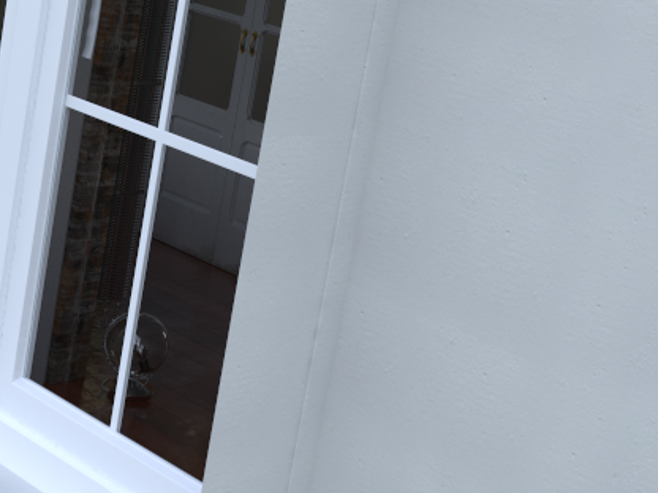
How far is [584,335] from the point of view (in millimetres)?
2039

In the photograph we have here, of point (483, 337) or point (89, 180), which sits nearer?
point (483, 337)

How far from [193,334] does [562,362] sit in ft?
12.4

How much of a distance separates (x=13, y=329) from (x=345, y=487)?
2.54ft

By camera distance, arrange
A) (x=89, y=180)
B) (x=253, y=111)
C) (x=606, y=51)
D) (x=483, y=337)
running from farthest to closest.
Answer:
(x=253, y=111)
(x=89, y=180)
(x=483, y=337)
(x=606, y=51)

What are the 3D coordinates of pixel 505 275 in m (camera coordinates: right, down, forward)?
(0.27, 0.04, 2.12)

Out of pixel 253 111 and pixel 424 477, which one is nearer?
pixel 424 477

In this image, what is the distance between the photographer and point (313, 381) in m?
2.34

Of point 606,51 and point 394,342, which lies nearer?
point 606,51

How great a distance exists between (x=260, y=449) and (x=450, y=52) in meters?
0.70

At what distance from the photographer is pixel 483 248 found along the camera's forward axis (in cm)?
214

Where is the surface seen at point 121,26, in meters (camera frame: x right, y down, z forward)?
(-0.70, -0.74, 4.69)

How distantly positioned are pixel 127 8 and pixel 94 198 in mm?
666

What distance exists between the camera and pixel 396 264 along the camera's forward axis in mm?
2257

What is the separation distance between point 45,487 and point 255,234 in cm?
84

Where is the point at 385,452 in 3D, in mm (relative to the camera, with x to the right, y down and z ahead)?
(91, 331, 2305)

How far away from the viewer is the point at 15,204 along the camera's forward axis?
2.69 meters

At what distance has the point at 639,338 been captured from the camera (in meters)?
1.98

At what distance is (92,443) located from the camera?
2605mm

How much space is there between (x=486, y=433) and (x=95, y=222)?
294cm

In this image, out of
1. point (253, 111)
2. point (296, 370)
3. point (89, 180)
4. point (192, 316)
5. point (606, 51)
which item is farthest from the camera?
point (253, 111)

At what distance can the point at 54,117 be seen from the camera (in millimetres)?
2623

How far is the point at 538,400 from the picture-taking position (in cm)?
210
